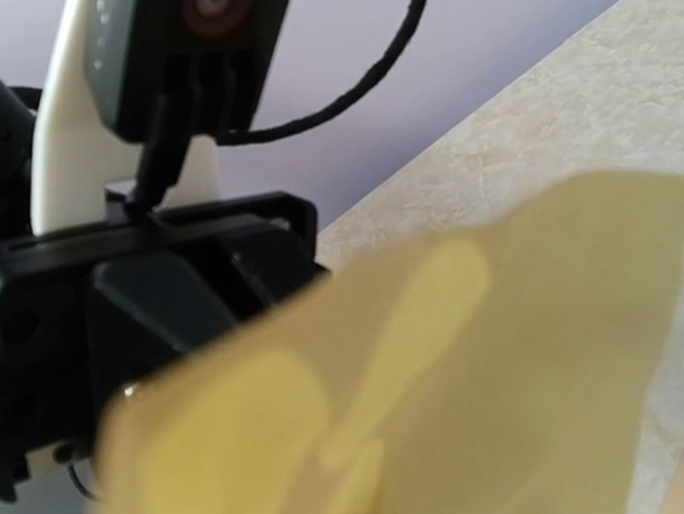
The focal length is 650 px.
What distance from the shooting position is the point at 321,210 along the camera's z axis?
79.0cm

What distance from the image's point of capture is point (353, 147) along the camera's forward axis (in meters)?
0.763

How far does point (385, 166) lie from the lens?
0.783m

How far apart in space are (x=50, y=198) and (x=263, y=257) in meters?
0.052

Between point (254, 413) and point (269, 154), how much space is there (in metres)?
0.643

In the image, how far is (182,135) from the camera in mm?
129

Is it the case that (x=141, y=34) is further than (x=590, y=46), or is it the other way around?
(x=590, y=46)

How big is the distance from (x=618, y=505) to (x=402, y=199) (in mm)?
420

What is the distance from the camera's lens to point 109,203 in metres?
0.154

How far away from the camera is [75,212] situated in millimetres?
148

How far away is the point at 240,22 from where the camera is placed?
12.3cm

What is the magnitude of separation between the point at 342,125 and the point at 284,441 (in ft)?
2.144

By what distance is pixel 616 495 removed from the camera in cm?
33.9

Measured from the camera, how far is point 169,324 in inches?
4.67

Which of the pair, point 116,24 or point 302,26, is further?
point 302,26

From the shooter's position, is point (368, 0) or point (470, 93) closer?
point (368, 0)

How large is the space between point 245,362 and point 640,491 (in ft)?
1.006

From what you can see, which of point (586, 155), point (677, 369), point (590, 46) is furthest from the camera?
point (590, 46)

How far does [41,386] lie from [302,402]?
5.9 centimetres

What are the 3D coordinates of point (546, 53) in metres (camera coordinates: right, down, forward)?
(0.254, -0.251, 0.767)

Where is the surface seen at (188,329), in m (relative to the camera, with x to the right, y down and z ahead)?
(-0.029, 0.014, 0.119)

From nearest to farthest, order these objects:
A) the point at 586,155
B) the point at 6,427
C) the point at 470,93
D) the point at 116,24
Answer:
1. the point at 116,24
2. the point at 6,427
3. the point at 586,155
4. the point at 470,93

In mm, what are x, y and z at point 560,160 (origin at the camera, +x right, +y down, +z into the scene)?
(202, -89, 581)
